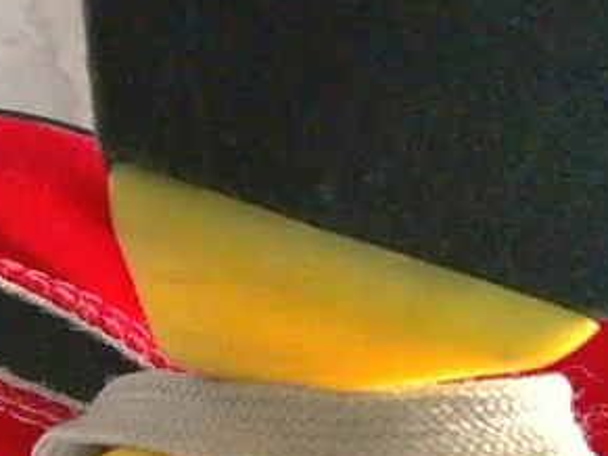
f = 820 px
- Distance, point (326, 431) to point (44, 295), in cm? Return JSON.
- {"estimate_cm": 5.3}
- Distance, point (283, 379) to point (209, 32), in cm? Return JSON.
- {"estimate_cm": 3.6}
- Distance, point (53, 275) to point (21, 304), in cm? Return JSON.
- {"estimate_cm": 0.7}
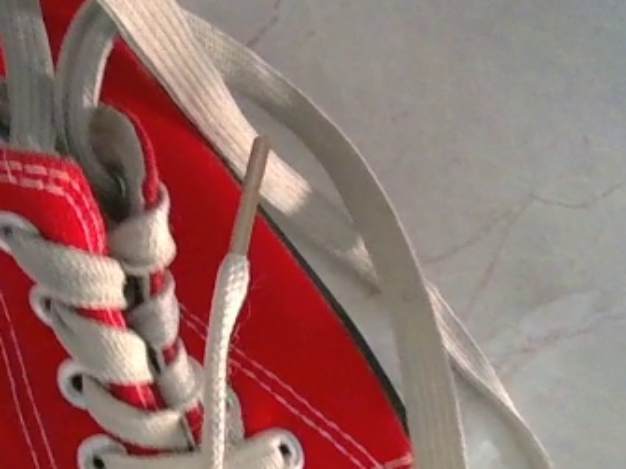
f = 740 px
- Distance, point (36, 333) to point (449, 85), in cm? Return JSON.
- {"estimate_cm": 13.2}
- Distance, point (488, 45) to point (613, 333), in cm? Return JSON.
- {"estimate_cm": 8.5}
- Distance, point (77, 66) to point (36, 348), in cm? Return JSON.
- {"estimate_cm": 4.7}
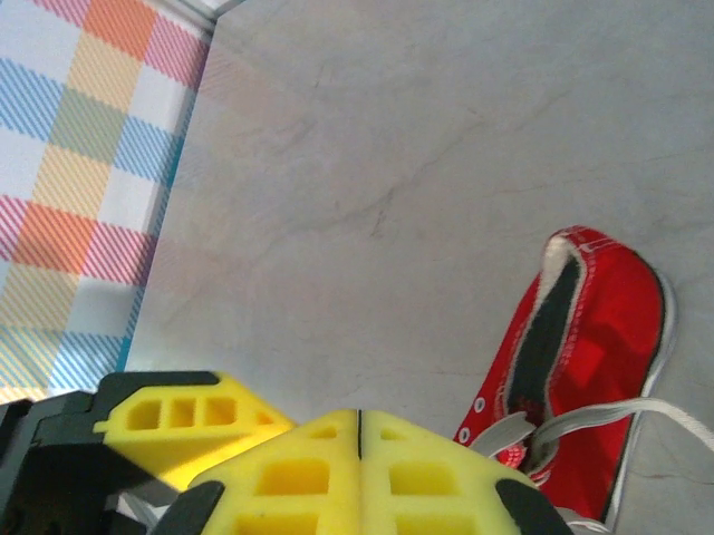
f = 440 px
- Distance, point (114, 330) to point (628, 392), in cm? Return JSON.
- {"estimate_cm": 72.5}
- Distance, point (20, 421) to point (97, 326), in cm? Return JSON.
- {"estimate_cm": 62.0}
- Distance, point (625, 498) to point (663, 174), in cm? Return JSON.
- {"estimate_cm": 16.9}
